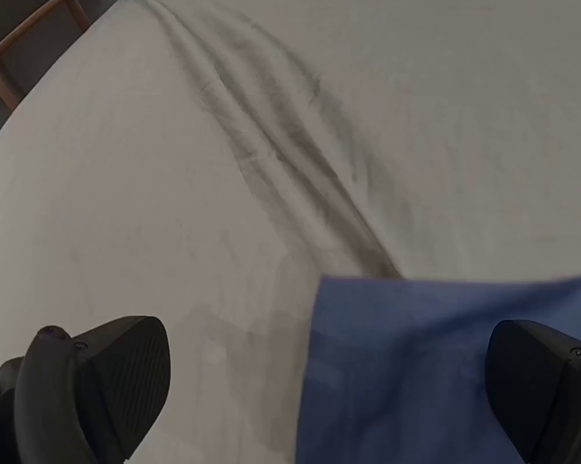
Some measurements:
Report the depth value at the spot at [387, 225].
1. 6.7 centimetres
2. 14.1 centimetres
2
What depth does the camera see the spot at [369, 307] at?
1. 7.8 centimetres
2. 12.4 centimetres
2
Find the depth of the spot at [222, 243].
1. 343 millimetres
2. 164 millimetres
2
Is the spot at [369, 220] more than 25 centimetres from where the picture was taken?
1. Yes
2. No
2
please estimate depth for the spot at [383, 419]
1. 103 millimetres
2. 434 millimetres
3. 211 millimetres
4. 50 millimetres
1
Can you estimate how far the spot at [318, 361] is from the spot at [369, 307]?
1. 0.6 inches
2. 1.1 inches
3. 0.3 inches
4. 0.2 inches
2
